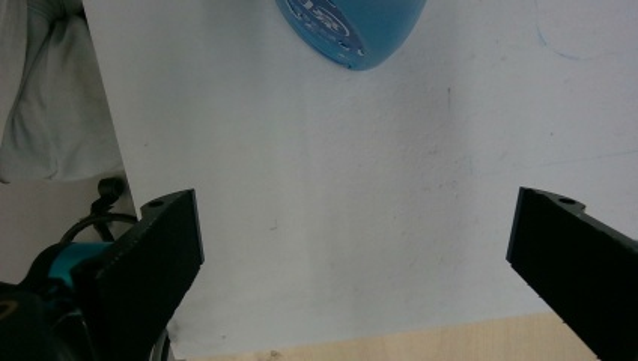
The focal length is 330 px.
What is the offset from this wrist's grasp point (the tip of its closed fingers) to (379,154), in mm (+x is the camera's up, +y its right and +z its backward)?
(25, 35, -124)

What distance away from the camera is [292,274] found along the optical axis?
250 millimetres

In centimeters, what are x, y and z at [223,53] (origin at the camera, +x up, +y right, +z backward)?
(8.6, -6.5, -22.2)

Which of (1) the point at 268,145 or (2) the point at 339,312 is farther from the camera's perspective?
(2) the point at 339,312

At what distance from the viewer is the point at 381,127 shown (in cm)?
23.3

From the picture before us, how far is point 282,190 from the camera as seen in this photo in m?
0.239

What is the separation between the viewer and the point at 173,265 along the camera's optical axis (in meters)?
0.084

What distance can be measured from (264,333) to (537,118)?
0.262 meters

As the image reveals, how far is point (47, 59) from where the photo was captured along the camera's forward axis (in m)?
0.339

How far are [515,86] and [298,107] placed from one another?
0.505ft

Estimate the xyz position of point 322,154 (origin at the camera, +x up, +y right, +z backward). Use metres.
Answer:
(0.018, 0.003, -0.235)

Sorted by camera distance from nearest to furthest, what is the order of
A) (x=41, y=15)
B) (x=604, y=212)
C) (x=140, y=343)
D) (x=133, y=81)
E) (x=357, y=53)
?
(x=140, y=343)
(x=357, y=53)
(x=133, y=81)
(x=604, y=212)
(x=41, y=15)

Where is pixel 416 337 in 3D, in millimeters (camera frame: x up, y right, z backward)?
(-129, 80, -266)

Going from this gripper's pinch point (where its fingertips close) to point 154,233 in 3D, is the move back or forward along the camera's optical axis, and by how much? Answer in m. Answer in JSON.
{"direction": "back", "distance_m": 0.038}

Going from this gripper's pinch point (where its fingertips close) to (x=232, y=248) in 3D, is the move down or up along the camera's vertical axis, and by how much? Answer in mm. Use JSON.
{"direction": "down", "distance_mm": 45}

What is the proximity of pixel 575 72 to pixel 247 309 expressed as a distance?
296mm

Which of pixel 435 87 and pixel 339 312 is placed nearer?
pixel 435 87

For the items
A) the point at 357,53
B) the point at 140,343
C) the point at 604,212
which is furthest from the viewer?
the point at 604,212

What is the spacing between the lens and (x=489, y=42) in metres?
0.224

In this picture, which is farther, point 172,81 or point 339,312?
point 339,312

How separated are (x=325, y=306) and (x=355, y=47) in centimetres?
18.9

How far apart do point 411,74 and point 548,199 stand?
0.542 feet

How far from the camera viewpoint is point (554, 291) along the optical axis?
81 millimetres

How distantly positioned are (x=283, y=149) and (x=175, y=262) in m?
0.156

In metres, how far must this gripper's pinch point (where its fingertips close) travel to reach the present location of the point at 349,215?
0.133

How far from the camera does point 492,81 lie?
0.229 metres

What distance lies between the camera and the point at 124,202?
803mm
